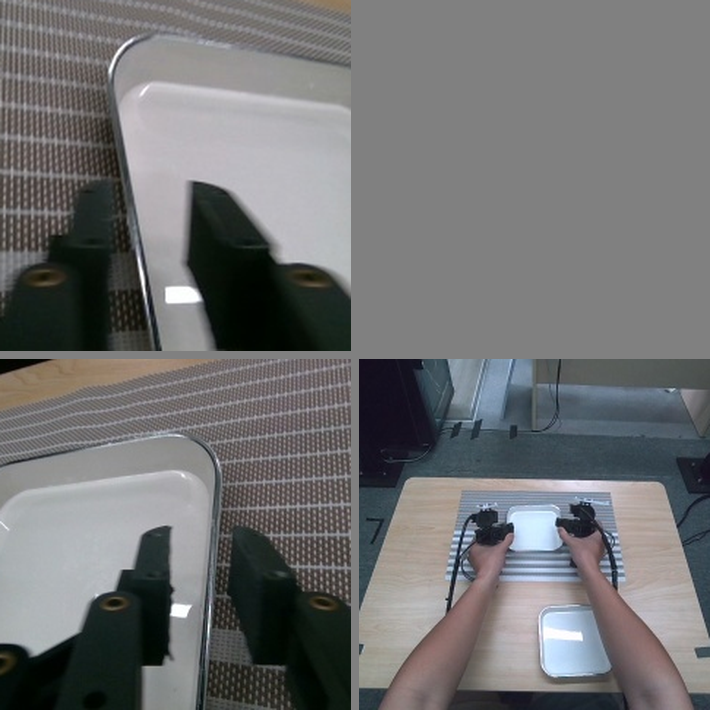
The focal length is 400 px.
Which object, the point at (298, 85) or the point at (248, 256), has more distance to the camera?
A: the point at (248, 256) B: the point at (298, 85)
B: the point at (298, 85)
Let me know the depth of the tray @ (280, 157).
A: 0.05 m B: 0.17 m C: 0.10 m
B: 0.17 m
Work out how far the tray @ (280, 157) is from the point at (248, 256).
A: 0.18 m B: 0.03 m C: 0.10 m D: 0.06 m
C: 0.10 m
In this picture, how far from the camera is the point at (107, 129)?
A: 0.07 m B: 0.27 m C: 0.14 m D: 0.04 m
C: 0.14 m
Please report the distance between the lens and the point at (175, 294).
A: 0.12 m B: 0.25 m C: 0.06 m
A: 0.12 m
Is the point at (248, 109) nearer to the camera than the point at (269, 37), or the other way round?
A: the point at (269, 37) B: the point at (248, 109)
B: the point at (248, 109)
